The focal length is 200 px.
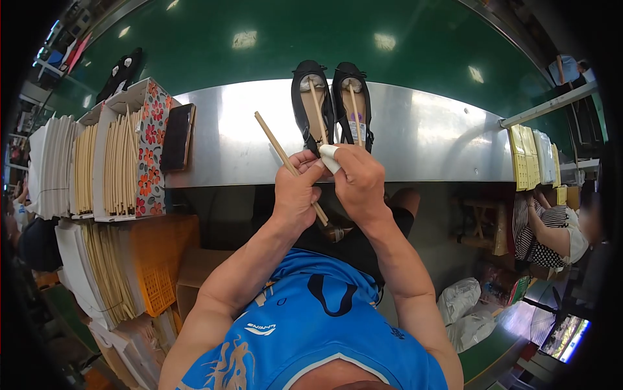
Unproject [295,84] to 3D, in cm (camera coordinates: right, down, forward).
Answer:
(-2.9, -22.3, 37.5)

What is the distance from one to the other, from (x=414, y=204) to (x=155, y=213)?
78.5 centimetres

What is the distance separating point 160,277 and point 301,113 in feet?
2.994

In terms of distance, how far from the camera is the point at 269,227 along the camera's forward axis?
30.6cm

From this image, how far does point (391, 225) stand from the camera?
1.020 feet

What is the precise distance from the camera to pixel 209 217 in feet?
3.804

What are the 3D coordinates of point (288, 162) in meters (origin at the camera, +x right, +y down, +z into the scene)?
(-0.035, -0.050, 0.335)

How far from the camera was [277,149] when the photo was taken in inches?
12.78

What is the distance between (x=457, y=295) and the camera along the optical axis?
0.963m

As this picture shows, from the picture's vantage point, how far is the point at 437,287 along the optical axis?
116.3cm

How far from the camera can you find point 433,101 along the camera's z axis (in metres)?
0.425

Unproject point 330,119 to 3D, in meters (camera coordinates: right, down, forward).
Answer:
(0.041, -0.140, 0.372)

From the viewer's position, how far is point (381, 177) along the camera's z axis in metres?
0.276

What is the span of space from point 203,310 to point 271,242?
0.162 meters

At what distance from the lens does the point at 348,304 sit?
324 millimetres
